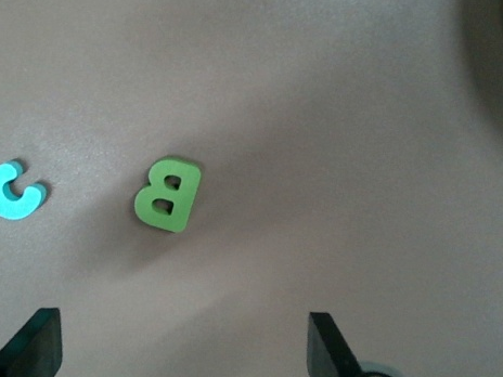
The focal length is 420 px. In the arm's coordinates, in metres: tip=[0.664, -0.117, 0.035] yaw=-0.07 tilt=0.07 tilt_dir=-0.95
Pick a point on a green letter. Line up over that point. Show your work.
Green letter: at (172, 177)
Spot straight below the gripper: (186, 290)
Offset right in the image ≈ -0.004 m
Offset up in the image ≈ 0.057 m
Image right, in the arm's axes = (cos(yaw), sin(yaw)) = (cos(-0.07), sin(-0.07)) = (0.998, -0.070)
Image up, in the arm's axes = (-sin(yaw), cos(yaw)) = (0.070, 0.998)
Move = offset right × image right + offset up × image up = -0.004 × (0.998, -0.070) + 0.057 × (0.070, 0.998) = (0.000, 0.057) m
Goal = tip + move = (0.664, -0.117) + (0.000, 0.057) = (0.664, -0.060) m
Distance to move = √(0.000² + 0.057²) = 0.057 m
Lined up before moving (within 0.02 m)? 0.057 ≥ 0.02, so no
